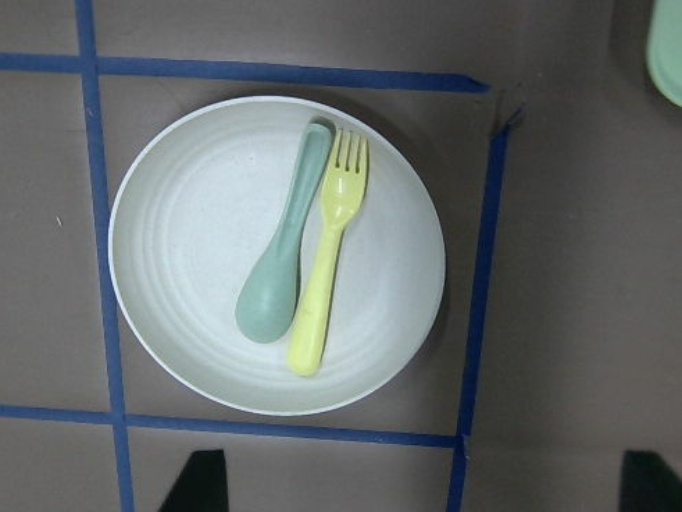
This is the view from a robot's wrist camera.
[request] For this image, determine the depth of the plate seen at [200, 201]. Tell me briefly.
[reply] About 40.6 centimetres from the camera.
[request] Set the gripper width for the plate seen at [200, 201]: how wide is it? Tell me briefly.
[reply] My estimate is 20.7 centimetres.
